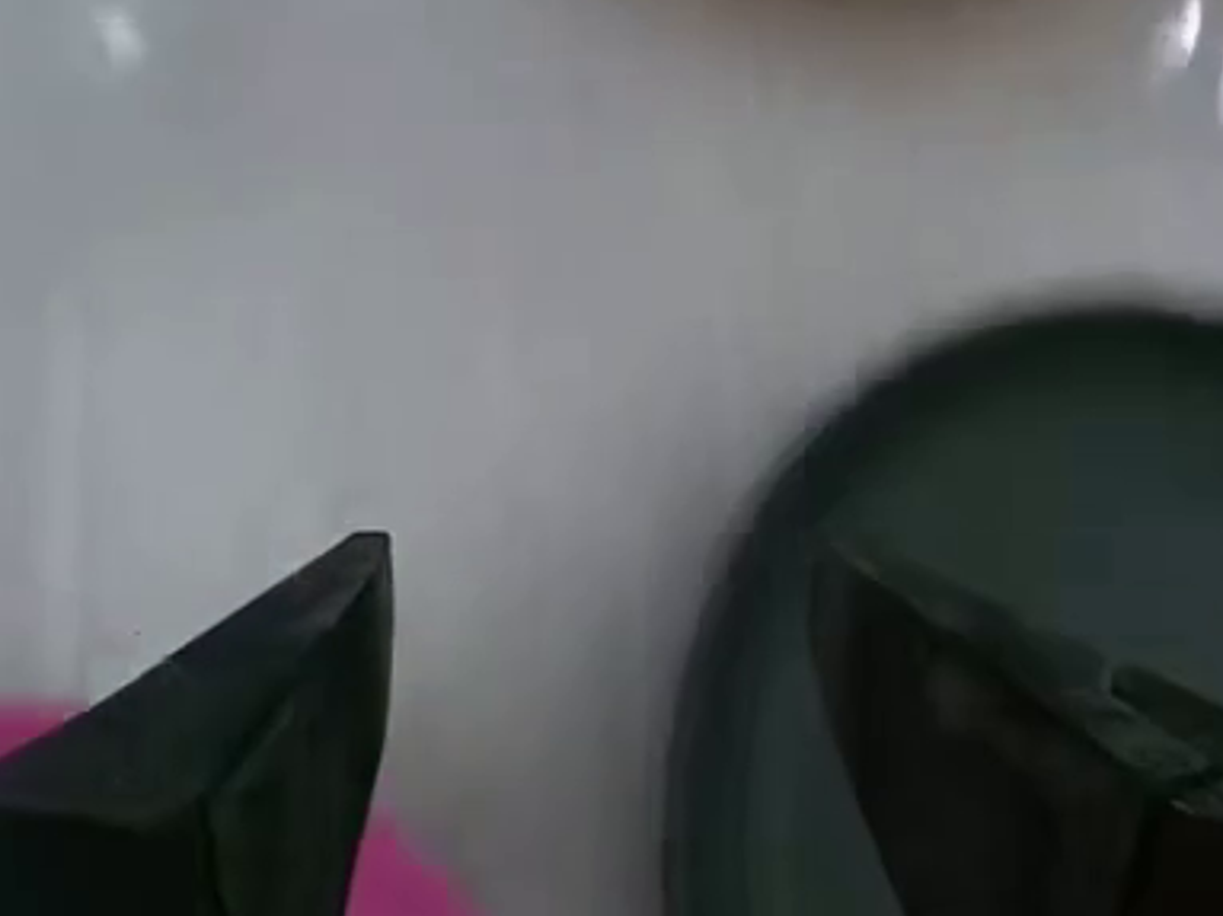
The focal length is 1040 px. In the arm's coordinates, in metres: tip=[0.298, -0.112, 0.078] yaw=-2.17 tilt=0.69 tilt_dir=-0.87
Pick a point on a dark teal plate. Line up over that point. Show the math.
Dark teal plate: at (1131, 470)
Going straight down, the gripper lands at: (472, 643)
Error right in the image ≈ 0.136 m
Error up in the image ≈ 0.036 m
Image right, in the arm's axes = (cos(yaw), sin(yaw)) = (cos(-2.17), sin(-2.17)) = (-0.564, -0.826)
Image up, in the arm's axes = (-sin(yaw), cos(yaw)) = (0.826, -0.564)
Move = error right × image right + error up × image up = 0.136 × (-0.564, -0.826) + 0.036 × (0.826, -0.564) = (-0.047, -0.133) m
Target = tip + move = (0.298, -0.112) + (-0.047, -0.133) = (0.251, -0.245) m
Length of the move = √((-0.047)² + (-0.133)²) = 0.141 m
Already lined up (within 0.02 m)? 0.141 ≥ 0.02, so no
